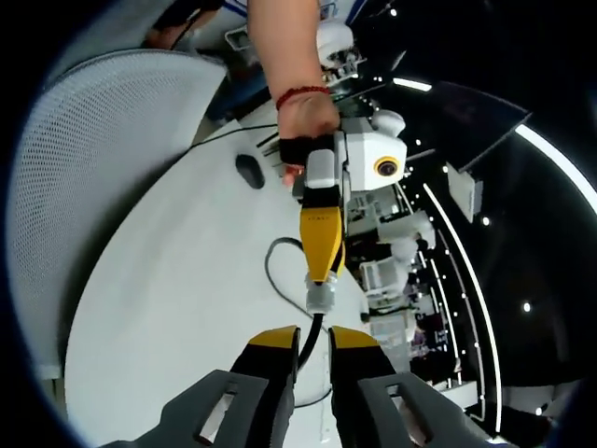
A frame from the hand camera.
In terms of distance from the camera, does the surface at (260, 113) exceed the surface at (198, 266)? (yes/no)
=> Yes
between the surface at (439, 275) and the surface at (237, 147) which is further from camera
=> The surface at (439, 275)
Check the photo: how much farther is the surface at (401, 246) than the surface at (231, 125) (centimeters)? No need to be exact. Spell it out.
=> Two hundred thirty-eight centimetres
